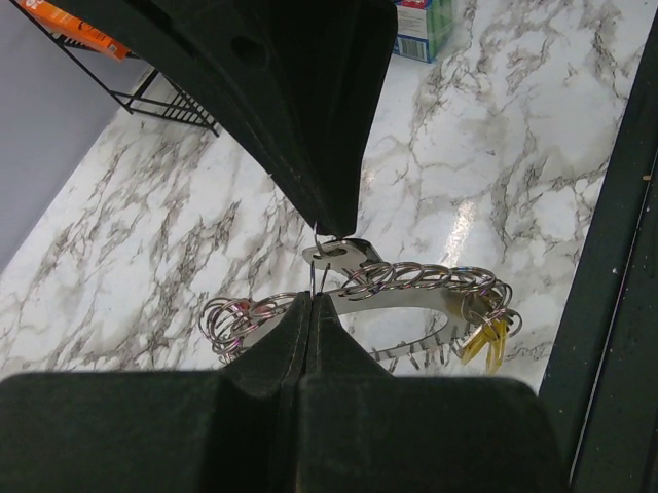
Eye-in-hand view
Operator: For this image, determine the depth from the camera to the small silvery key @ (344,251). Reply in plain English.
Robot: The z-distance from the camera to the small silvery key @ (344,251) is 156 mm.
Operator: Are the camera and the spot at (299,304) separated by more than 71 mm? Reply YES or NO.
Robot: YES
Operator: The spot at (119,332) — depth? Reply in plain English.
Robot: The spot at (119,332) has a depth from the camera of 483 mm.
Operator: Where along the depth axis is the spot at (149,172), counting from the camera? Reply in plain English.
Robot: In this image, the depth of the spot at (149,172) is roughly 582 mm.
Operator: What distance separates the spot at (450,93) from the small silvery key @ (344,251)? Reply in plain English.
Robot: The spot at (450,93) and the small silvery key @ (344,251) are 398 mm apart.
